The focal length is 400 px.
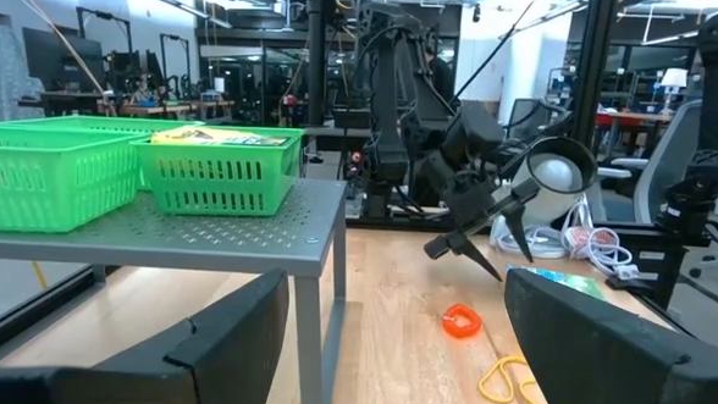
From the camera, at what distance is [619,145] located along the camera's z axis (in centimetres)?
437.7

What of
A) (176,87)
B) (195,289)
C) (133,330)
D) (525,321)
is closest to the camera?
(525,321)

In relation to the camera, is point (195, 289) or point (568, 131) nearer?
point (195, 289)

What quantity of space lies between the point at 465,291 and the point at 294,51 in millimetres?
4629

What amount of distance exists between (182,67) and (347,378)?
4.979 metres

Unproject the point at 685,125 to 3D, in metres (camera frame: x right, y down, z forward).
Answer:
(1.341, -0.316, 1.606)

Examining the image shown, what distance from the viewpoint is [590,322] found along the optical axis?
2.85 inches

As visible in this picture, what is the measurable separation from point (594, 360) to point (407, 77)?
2.039 feet

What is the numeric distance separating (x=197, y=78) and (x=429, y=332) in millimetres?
4909

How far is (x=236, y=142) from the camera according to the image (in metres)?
0.309

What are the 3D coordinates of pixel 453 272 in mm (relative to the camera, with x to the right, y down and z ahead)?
(141, 106, 588)

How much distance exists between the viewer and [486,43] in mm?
4611

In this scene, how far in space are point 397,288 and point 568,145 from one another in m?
0.380

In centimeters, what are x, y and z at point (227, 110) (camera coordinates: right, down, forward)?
(-157.2, -109.5, 477.3)

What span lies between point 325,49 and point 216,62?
12.932 ft

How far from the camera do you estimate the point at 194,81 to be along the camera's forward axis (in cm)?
462.2

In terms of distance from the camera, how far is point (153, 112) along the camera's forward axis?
13.887 ft

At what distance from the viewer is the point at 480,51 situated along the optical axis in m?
4.642

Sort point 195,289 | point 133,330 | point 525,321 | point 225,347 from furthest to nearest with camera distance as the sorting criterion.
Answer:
point 195,289 → point 133,330 → point 525,321 → point 225,347

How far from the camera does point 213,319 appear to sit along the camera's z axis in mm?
74

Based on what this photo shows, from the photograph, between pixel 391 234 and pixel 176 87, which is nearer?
pixel 391 234

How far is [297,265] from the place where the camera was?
0.240m

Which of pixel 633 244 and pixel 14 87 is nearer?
pixel 633 244
